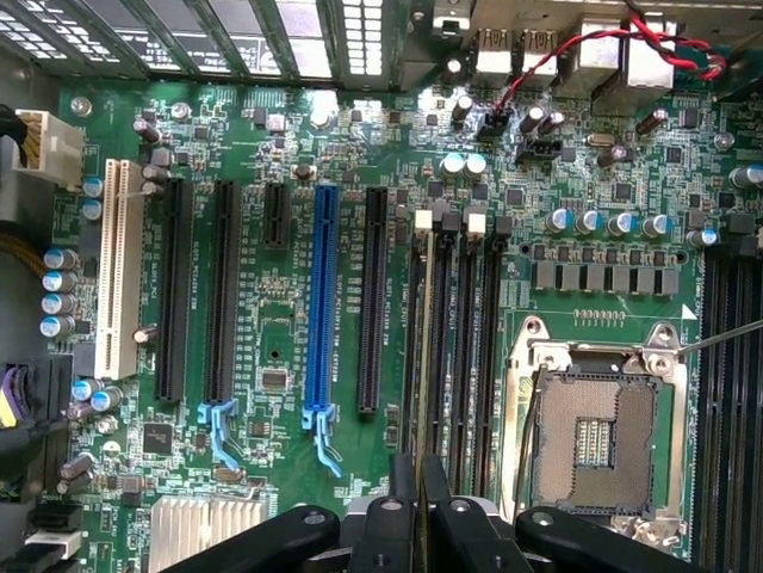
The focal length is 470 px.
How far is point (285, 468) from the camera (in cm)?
19.6
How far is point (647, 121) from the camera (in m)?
0.191
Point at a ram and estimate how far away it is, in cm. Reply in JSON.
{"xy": [420, 358], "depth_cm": 19.5}
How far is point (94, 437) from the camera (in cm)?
19.5
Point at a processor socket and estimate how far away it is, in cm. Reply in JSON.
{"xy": [601, 436], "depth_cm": 19.6}
